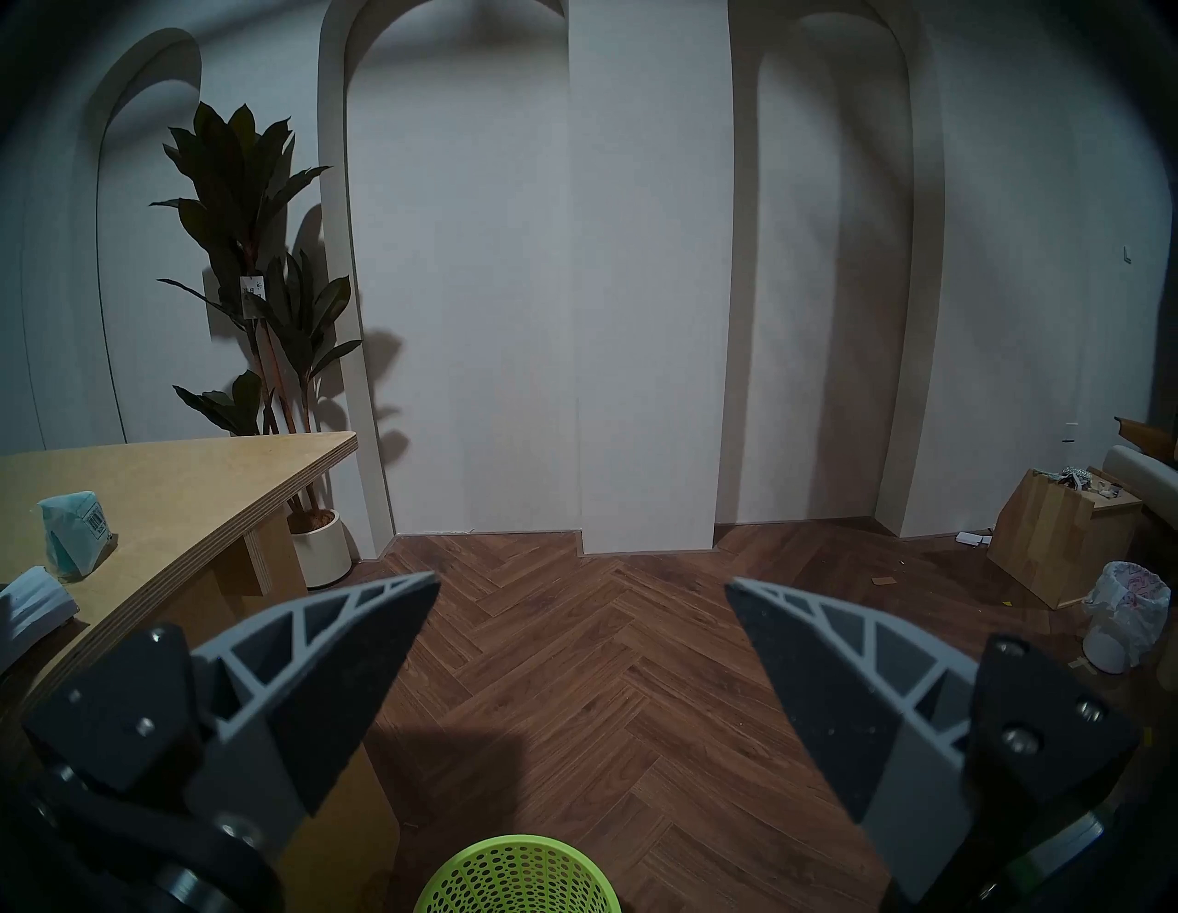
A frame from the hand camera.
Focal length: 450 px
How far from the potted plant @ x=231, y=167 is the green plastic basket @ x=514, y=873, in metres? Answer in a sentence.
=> A string stretched from the green plastic basket @ x=514, y=873 to the potted plant @ x=231, y=167 would measure 1.691 m.
